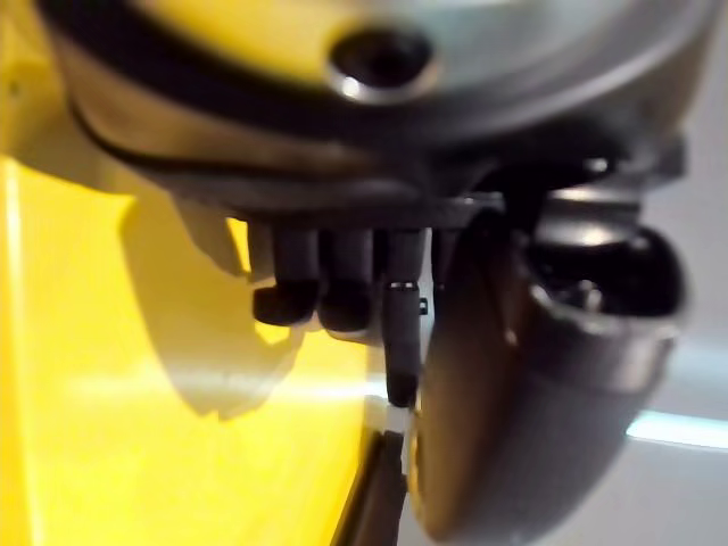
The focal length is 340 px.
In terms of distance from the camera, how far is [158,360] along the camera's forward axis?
9.6 cm

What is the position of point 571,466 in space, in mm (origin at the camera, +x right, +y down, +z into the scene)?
(31, 28, 55)

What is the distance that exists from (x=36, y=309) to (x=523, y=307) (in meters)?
0.090

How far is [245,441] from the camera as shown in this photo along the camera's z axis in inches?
5.48

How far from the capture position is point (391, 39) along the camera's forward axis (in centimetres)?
4.3

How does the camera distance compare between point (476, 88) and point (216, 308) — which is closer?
point (476, 88)

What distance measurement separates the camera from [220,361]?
0.118 metres

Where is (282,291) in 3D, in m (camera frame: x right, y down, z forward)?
(-0.033, -0.001, 0.115)

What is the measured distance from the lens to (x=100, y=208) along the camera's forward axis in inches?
2.96

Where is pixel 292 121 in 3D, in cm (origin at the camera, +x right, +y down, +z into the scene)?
(-1.2, -2.3, 4.6)

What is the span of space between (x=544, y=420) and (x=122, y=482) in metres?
0.105

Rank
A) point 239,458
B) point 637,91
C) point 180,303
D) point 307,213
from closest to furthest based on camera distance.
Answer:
point 637,91, point 307,213, point 180,303, point 239,458

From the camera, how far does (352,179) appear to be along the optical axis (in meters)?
0.052

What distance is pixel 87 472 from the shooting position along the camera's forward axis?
3.17 inches

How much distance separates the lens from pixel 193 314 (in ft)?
0.345

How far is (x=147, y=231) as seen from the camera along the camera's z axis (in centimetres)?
8.7

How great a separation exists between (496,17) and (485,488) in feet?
0.233

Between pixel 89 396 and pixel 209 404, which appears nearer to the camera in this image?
pixel 89 396

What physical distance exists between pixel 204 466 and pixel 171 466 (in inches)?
0.62

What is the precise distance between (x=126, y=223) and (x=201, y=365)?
0.050 metres

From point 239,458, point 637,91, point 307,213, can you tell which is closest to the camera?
point 637,91

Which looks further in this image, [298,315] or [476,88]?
[298,315]

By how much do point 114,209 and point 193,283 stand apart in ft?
0.099
